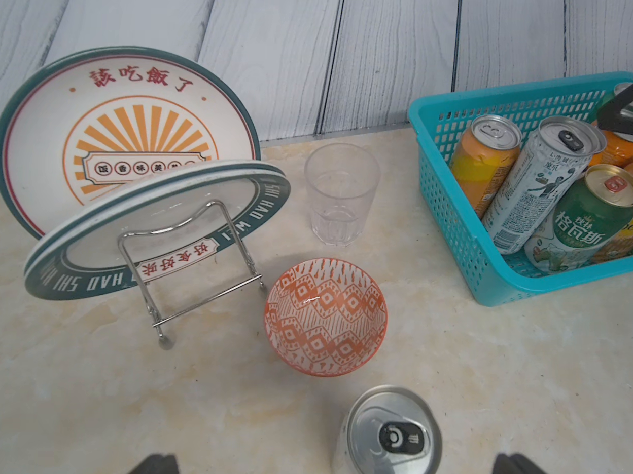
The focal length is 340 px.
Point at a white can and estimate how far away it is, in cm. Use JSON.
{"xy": [389, 441], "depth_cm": 18.5}
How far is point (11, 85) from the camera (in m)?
0.390
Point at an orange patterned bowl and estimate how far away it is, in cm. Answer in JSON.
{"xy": [325, 317], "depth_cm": 36.1}
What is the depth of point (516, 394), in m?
0.340
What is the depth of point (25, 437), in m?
0.301
